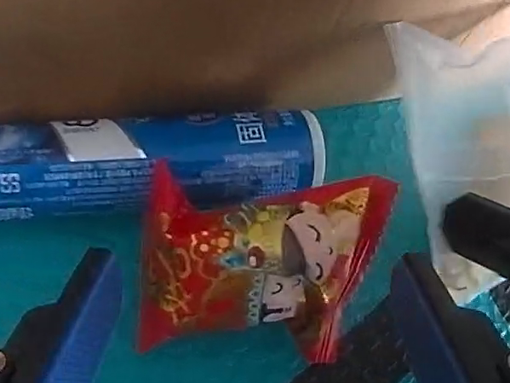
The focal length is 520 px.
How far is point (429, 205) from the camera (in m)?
0.143
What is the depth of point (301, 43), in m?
0.144
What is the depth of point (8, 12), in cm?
10.5
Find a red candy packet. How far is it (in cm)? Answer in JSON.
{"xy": [261, 269], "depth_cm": 11.9}
